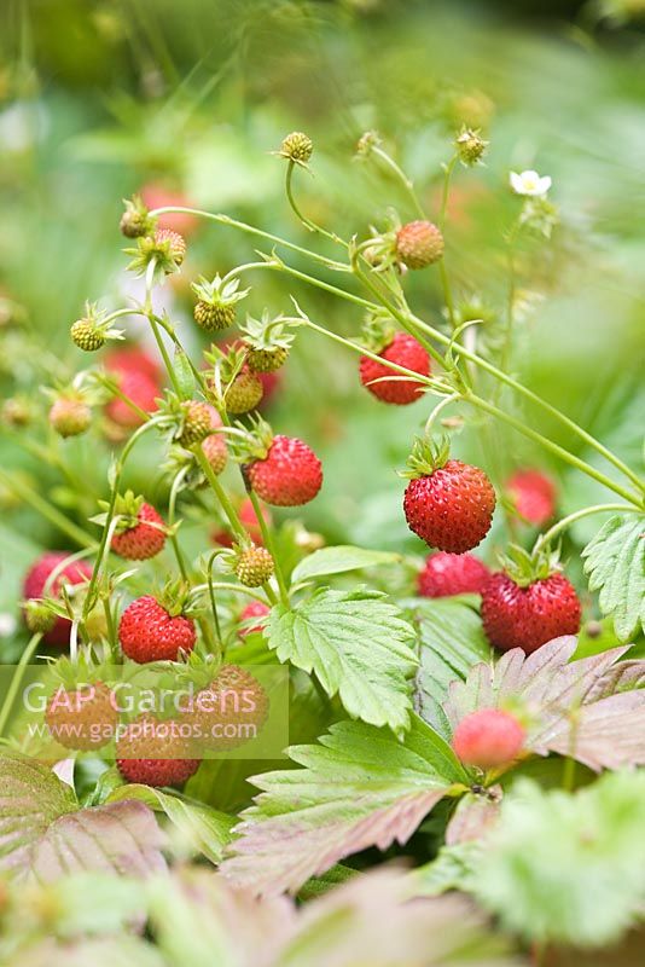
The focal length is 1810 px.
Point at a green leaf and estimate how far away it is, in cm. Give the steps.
Pixel: (340, 803)
Opposite edges: (221, 868), (446, 745)
Apparent size = √((446 − 221)² + (868 − 745)²) = 256 px
True size ≈ 3.4 cm
Distance from the camera = focal length × true size / apparent size = 1810 × 3.4 / 256 = 24.0 cm
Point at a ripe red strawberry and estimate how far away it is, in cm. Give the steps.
Pixel: (528, 612)
Opposite edges: (482, 615), (580, 608)
Apparent size = √((580 − 482)² + (615 − 608)²) = 98 px
True size ≈ 1.5 cm
Distance from the camera = focal length × true size / apparent size = 1810 × 1.5 / 98 = 27.7 cm
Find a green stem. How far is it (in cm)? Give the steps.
Pixel: (254, 232)
Opposite edges: (157, 208), (348, 266)
Apparent size = √((348 − 157)² + (266 − 208)²) = 200 px
True size ≈ 2.9 cm
Distance from the camera = focal length × true size / apparent size = 1810 × 2.9 / 200 = 26.2 cm
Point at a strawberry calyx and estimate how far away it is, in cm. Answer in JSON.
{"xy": [529, 565], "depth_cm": 27.0}
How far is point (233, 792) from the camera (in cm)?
27.3
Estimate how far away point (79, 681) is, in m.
0.263
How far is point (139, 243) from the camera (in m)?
0.254
